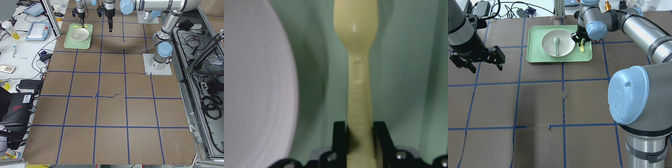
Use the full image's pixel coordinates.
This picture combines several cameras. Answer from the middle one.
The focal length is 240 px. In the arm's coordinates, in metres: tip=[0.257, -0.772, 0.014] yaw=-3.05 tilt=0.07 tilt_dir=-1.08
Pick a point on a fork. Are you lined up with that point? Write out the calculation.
Fork: pixel (356, 29)
Spot straight below the gripper: (359, 137)
Gap right in the picture ~ 0.000 m
Gap up in the picture ~ 0.071 m
Picture right, in the arm's axes = (cos(yaw), sin(yaw)) = (cos(-3.05), sin(-3.05)) = (-0.996, -0.091)
Picture up, in the arm's axes = (-sin(yaw), cos(yaw)) = (0.091, -0.996)
Move = gap right * picture right + gap up * picture up = 0.000 * (-0.996, -0.091) + 0.071 * (0.091, -0.996) = (0.006, -0.071) m
New position = tip + move = (0.257, -0.772) + (0.006, -0.071) = (0.263, -0.843) m
Length of the move = sqrt(0.006**2 + (-0.071)**2) = 0.071 m
Lined up (within 0.02 m)? 0.071 >= 0.02, so no
